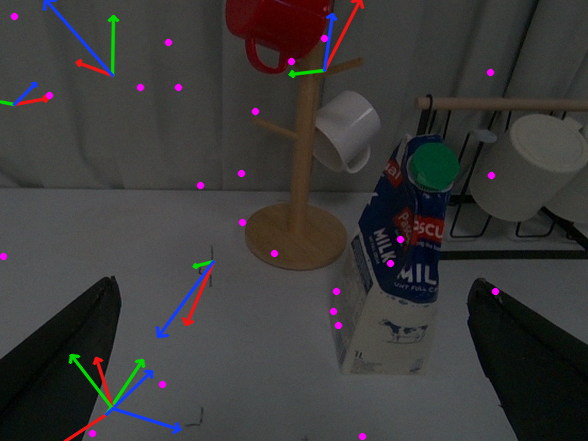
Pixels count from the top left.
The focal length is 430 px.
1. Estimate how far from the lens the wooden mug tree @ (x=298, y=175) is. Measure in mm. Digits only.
476
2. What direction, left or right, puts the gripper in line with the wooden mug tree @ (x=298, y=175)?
right
